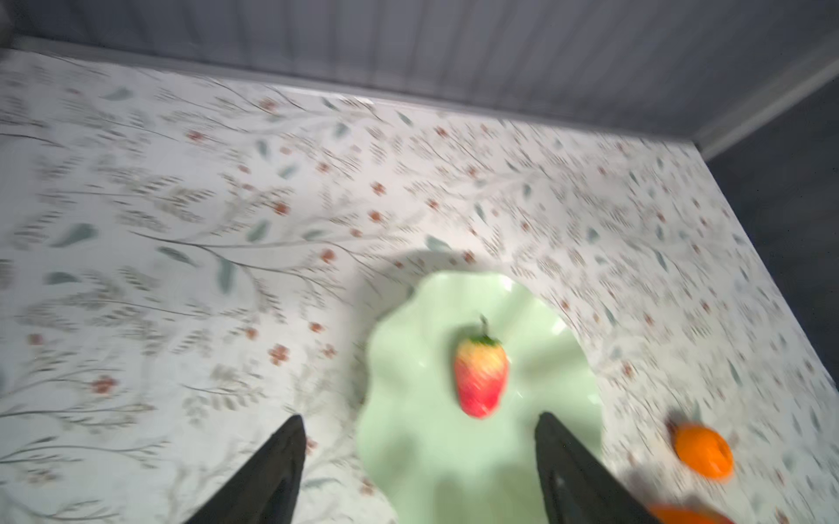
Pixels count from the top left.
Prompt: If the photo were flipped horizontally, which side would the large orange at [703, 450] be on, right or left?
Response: Left

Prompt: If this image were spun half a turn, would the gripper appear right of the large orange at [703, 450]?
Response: Yes

